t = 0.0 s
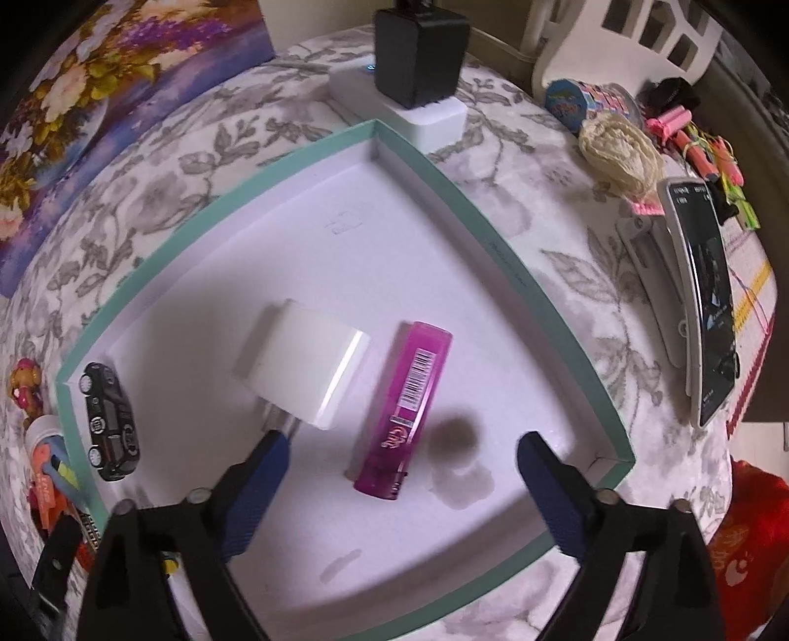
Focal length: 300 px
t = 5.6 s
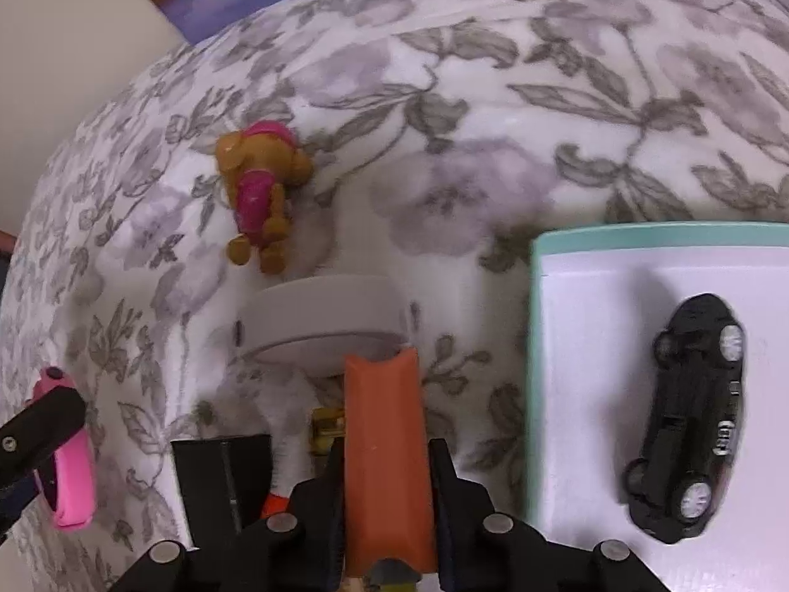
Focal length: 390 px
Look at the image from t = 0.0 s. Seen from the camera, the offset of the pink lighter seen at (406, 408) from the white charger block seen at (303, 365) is 1.6 inches to the right, 0.8 inches down and 0.5 inches forward.
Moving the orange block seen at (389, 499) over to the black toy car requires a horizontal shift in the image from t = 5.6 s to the right.
